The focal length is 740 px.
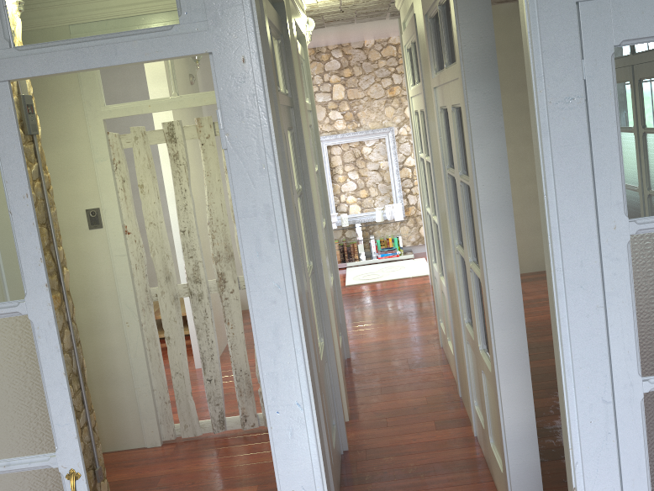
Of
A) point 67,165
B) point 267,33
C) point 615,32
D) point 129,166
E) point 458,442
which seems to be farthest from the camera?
point 129,166

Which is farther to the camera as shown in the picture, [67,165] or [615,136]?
[67,165]

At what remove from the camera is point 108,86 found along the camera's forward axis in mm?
8213

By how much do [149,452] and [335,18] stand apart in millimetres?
4546

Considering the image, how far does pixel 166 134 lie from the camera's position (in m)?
4.76

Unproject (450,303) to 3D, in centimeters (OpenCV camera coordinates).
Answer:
(83, 39, 499)

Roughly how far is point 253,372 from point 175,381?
4.44ft

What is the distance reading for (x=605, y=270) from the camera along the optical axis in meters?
1.92

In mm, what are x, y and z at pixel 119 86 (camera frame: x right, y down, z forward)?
(-2273, -1751, 8208)

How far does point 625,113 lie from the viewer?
186 centimetres

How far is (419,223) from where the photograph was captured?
10.4 metres

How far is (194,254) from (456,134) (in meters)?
2.06

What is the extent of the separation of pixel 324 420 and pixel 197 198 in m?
3.88

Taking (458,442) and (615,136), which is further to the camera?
(458,442)

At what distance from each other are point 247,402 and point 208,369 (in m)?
0.34

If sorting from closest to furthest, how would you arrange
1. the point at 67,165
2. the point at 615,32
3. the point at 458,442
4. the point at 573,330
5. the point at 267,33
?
the point at 615,32, the point at 573,330, the point at 267,33, the point at 458,442, the point at 67,165

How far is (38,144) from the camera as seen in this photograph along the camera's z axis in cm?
353

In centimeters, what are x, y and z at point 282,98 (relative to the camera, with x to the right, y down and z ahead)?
(-22, -72, 362)

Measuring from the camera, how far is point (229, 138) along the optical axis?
1887mm

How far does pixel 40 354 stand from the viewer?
2.01 m

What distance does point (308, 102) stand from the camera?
232 inches

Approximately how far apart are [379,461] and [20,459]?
8.65 ft
